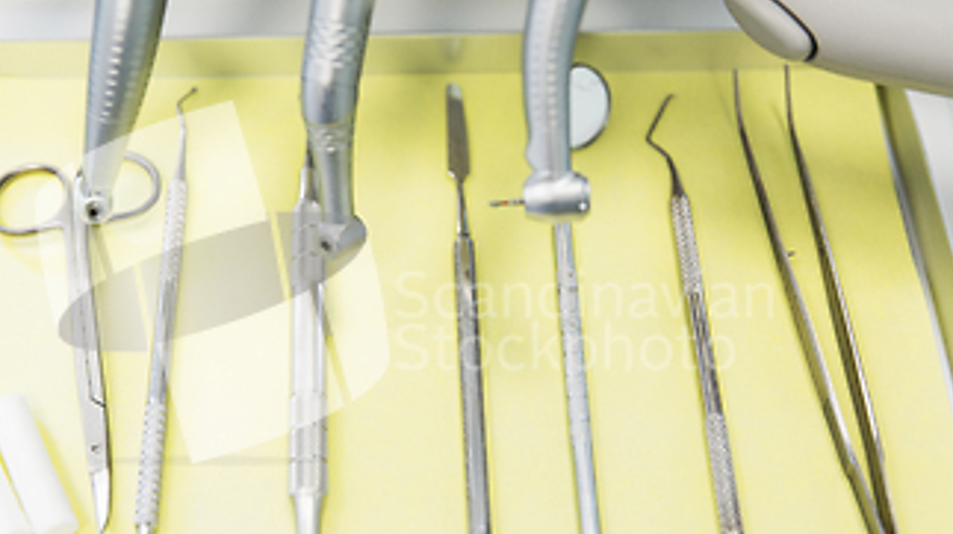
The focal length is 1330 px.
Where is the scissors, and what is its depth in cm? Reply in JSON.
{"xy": [81, 308], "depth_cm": 36.1}
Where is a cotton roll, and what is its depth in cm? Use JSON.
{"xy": [30, 470], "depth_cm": 33.5}
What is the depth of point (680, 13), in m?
0.403
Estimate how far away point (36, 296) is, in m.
0.366
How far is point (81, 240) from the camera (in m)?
0.369
